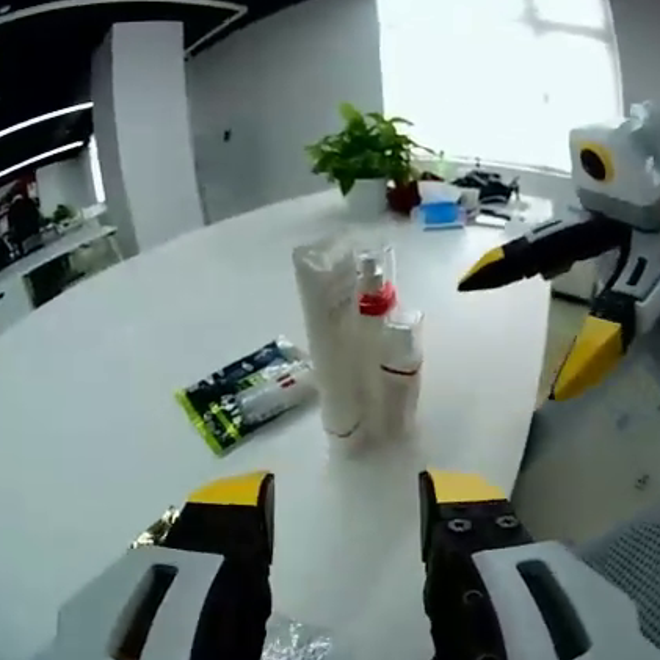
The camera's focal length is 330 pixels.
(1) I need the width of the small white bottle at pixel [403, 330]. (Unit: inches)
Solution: approx. 1.2 in
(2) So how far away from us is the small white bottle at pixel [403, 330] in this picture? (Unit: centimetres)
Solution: approx. 22.7 cm
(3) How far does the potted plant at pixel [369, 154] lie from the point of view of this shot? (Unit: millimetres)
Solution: approx. 875 mm
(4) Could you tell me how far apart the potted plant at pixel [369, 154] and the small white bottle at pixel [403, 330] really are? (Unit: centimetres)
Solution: approx. 83.4 cm
